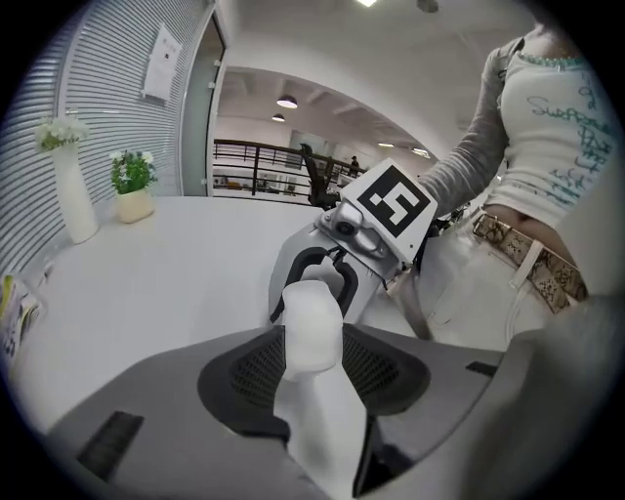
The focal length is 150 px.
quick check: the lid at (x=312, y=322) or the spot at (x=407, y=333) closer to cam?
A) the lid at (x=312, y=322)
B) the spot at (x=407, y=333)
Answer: A)
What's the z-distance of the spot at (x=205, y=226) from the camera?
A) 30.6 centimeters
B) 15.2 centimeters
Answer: A)
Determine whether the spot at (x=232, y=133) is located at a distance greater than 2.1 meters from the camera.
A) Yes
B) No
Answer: A)
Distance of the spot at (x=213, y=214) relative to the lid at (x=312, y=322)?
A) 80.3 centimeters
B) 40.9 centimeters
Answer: B)
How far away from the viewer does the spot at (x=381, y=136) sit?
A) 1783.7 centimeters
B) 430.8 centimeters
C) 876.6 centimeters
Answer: B)
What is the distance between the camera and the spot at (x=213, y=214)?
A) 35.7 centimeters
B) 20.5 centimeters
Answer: A)
